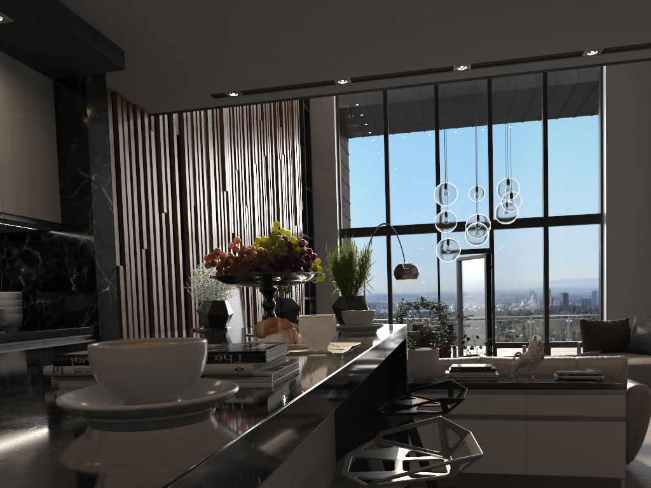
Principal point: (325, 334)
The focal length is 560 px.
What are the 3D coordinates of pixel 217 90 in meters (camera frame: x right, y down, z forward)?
(-0.71, -1.59, 3.63)

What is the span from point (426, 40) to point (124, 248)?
2218 mm

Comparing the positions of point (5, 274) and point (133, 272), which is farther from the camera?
point (133, 272)

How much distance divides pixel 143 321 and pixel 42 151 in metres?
1.27

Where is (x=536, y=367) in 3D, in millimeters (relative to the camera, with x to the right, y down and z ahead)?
(1377, 215, 3624)

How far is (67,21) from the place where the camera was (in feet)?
8.43

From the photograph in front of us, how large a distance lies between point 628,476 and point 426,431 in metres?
1.44

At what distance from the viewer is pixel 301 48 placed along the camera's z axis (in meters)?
3.07

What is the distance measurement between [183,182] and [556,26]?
9.46ft

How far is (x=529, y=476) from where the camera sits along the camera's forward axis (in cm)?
355

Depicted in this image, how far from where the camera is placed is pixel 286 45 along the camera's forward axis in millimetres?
3022

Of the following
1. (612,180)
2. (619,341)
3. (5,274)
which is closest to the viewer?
(5,274)

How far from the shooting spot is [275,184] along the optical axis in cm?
699

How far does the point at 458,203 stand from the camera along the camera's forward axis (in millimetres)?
9428

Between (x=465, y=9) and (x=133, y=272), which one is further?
(x=133, y=272)

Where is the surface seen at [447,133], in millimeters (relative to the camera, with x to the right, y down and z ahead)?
(2057, -3394, 9400)

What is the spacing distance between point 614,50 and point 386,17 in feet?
4.77

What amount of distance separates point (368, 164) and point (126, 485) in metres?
9.92

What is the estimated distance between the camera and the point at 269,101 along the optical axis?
3.85m

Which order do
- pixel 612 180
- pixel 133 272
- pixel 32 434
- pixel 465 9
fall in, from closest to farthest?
pixel 32 434, pixel 465 9, pixel 133 272, pixel 612 180

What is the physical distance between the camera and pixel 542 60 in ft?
10.9

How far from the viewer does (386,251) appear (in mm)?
9742

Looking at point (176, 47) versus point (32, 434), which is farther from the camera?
point (176, 47)
